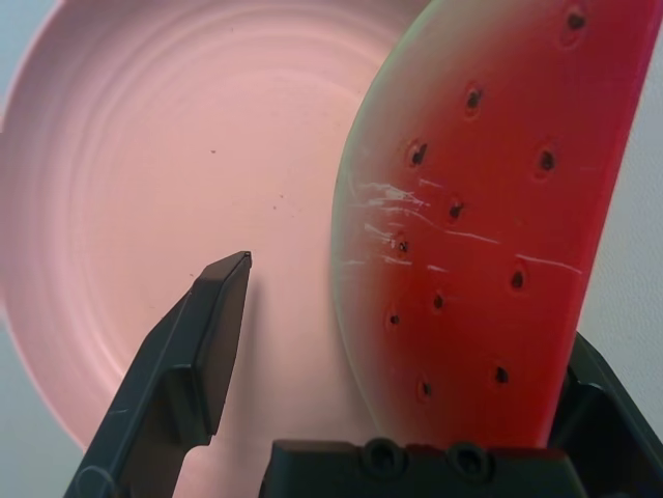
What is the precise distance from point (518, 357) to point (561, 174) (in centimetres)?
3.2

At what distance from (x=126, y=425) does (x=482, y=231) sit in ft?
0.227

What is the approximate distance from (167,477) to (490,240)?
76mm

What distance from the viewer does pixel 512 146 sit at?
6.9cm

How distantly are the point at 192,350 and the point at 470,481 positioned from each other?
53 mm

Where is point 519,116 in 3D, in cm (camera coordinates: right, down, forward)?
(3.1, -2.2, 6.8)

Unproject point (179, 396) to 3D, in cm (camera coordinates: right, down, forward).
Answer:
(-2.9, 2.8, 7.8)

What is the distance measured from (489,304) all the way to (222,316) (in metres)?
0.056

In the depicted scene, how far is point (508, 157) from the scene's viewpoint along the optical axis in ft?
0.230

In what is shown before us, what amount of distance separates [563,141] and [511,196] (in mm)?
12

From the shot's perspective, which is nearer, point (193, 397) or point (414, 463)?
point (414, 463)

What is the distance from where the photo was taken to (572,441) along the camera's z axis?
7.8cm

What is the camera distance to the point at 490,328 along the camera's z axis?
7.5 centimetres

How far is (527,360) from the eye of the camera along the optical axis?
0.070 meters

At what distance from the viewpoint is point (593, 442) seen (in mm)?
74

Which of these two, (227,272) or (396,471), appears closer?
(396,471)

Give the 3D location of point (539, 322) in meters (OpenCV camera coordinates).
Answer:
(0.035, 0.012, 0.068)

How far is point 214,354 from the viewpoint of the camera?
3.39 inches

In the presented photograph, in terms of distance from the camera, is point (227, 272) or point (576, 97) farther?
point (227, 272)

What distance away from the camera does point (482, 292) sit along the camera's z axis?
0.076m

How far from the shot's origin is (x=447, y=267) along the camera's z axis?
0.083 m
